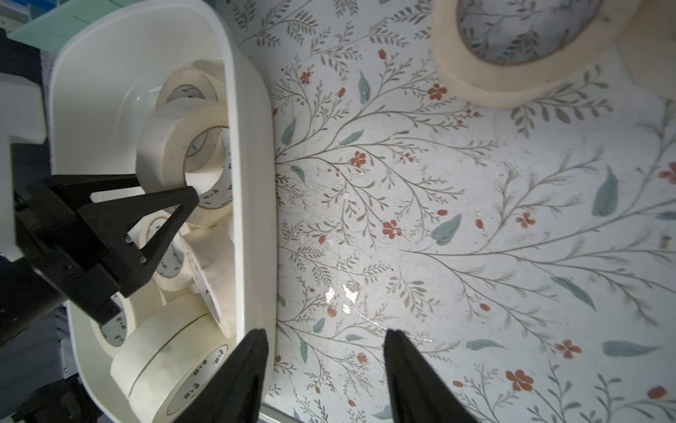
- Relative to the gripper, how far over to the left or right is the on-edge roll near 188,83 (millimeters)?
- left: 172 millimeters
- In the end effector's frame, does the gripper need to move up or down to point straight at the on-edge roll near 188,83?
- up
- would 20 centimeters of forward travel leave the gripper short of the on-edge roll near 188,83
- yes
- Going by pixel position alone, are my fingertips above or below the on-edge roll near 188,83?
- below
